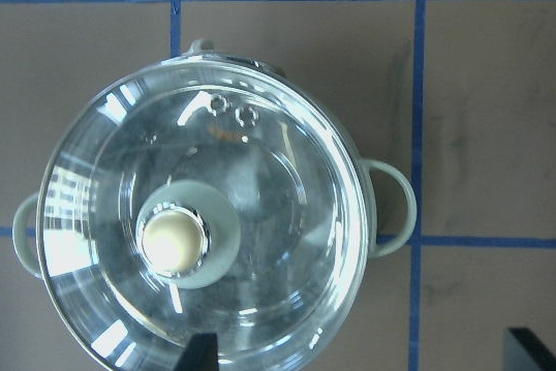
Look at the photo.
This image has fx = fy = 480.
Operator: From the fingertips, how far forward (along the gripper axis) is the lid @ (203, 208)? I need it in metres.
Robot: 0.140 metres.
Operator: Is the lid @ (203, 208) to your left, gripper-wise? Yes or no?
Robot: Yes.
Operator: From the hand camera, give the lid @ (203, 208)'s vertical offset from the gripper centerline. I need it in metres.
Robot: Up 0.019 metres.
